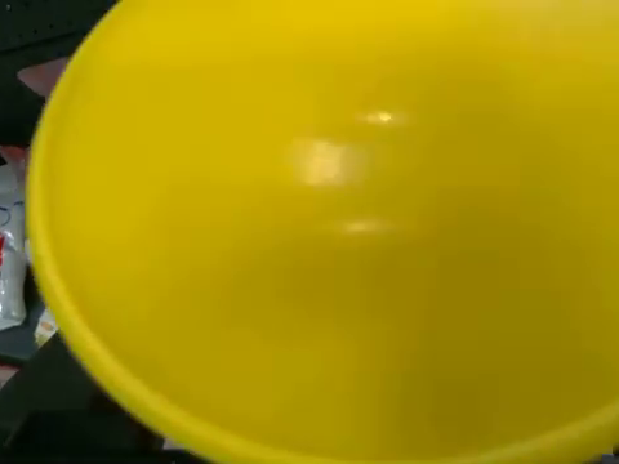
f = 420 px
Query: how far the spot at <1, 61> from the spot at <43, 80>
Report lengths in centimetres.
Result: 22.0
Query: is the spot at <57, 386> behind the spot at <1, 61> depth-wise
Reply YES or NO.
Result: NO
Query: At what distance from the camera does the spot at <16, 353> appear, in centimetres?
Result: 49.8
